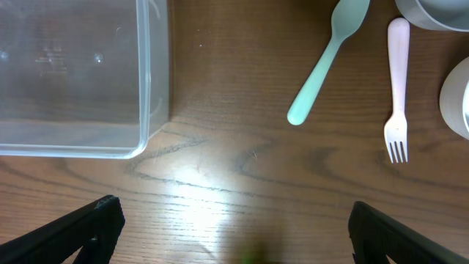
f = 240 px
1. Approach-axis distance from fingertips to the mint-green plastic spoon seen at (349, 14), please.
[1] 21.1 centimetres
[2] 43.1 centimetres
1
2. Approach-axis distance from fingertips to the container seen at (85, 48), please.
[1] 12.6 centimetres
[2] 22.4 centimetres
2
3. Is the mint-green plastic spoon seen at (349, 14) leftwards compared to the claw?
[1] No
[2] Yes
1
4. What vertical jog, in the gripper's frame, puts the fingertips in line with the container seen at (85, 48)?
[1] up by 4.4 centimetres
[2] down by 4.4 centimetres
1
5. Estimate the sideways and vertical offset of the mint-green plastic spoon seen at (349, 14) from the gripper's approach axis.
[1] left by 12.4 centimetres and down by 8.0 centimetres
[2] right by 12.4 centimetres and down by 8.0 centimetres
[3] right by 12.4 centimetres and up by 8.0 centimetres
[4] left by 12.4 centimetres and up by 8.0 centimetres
3
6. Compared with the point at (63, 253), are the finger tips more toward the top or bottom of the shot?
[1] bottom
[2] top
2
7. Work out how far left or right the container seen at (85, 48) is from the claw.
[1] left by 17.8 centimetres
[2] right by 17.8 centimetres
1
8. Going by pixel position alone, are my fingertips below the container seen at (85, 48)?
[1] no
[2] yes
2
